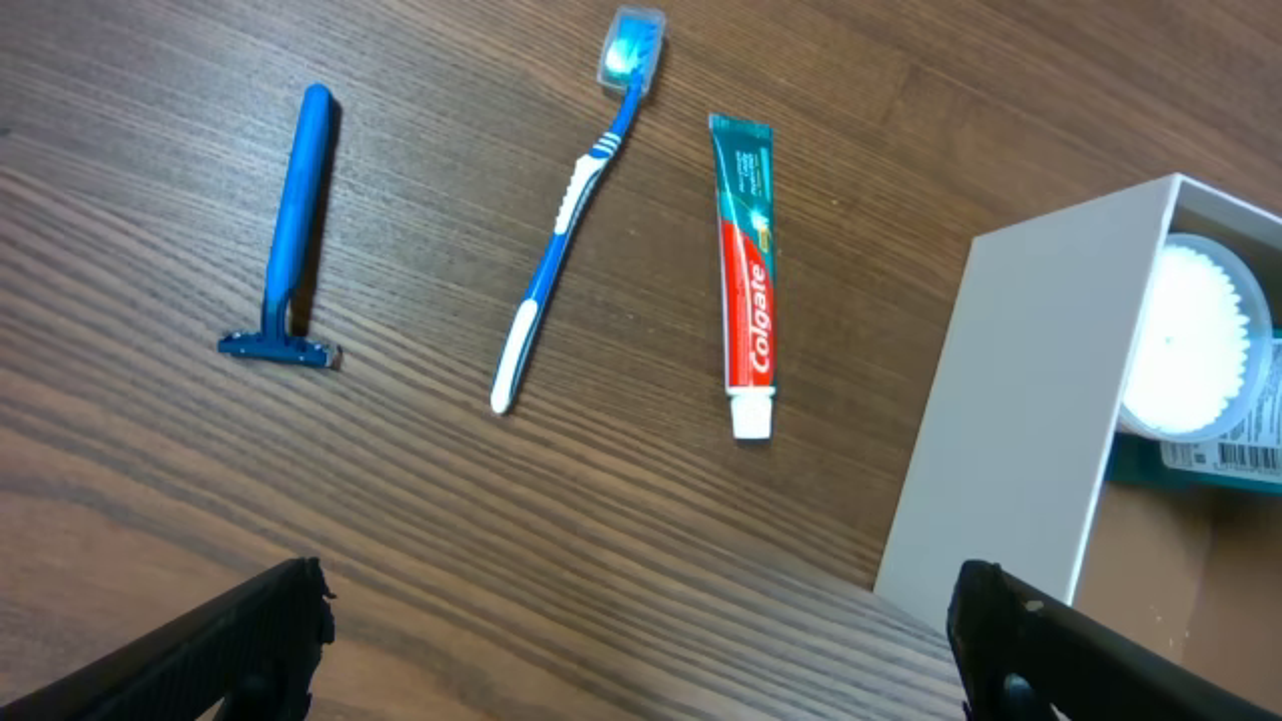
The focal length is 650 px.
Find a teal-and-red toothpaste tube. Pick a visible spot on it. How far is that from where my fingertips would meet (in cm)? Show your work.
Where the fingertips would meet: pixel (635, 592), depth ≈ 9.5 cm
Teal-and-red toothpaste tube: pixel (742, 137), depth ≈ 29.0 cm
Ahead = object depth - fingertip depth = 29.0 - 9.5 = 19.5 cm
Right of the fingertips ≈ 4.6 cm
Down from the fingertips ≈ -13.4 cm
Straight-line distance = √(ahead² + right² + down²) = √(19.5² + 4.6² + (-13.4)²) = 24.1 cm
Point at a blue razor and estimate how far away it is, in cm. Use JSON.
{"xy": [269, 343], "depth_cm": 25.3}
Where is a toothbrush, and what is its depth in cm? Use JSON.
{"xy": [633, 39], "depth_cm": 28.1}
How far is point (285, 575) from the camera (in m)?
0.086
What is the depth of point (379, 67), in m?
0.275
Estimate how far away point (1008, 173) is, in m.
0.326
